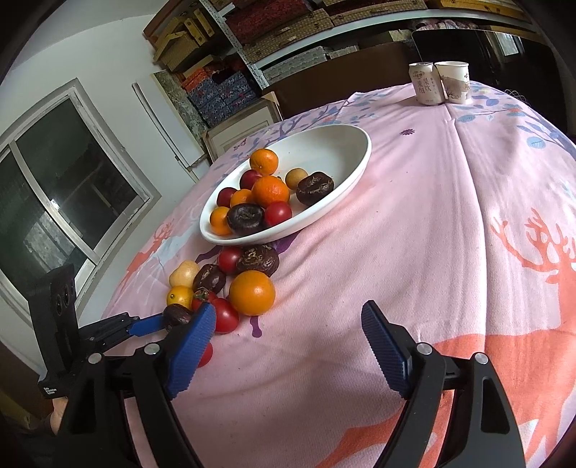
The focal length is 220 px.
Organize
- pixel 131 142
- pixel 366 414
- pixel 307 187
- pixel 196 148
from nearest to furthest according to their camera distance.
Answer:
pixel 366 414
pixel 307 187
pixel 131 142
pixel 196 148

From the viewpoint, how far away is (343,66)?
2.833 feet

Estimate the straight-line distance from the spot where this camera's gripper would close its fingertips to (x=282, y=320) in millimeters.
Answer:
45

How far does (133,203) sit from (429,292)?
157.4cm

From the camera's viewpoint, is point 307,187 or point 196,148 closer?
point 307,187

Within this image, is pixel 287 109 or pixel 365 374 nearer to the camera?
pixel 365 374

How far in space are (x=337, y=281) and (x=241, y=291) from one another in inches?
2.92

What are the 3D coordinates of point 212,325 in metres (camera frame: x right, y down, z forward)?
(-0.042, 0.044, 0.110)

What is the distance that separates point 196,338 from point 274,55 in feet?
4.628

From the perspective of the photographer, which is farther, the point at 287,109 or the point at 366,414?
the point at 287,109

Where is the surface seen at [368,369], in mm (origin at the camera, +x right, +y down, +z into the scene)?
(46, 73, 109)

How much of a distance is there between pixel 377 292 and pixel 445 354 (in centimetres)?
6.6

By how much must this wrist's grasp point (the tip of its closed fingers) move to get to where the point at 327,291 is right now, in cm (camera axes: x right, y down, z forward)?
(2.8, -0.1, 3.8)

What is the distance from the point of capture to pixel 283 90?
1083mm

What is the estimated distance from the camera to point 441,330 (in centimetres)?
10.2

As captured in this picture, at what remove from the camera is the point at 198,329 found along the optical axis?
0.301ft

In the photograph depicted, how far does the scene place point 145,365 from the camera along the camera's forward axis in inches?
2.30

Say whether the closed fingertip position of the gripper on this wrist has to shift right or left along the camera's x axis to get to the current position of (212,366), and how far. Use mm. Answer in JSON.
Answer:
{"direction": "left", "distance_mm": 67}

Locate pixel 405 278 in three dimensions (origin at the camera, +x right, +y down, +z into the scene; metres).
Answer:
(0.081, 0.023, 0.139)

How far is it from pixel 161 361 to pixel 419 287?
150mm

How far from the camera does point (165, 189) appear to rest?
1.295 m

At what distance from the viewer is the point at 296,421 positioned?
0.337 feet

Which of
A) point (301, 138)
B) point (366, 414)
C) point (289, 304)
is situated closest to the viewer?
point (366, 414)

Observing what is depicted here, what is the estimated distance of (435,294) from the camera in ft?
0.389

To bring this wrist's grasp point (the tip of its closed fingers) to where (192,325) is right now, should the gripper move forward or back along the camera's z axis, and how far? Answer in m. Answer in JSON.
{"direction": "back", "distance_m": 0.039}

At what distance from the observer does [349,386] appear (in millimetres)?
107

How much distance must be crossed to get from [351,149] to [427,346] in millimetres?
264
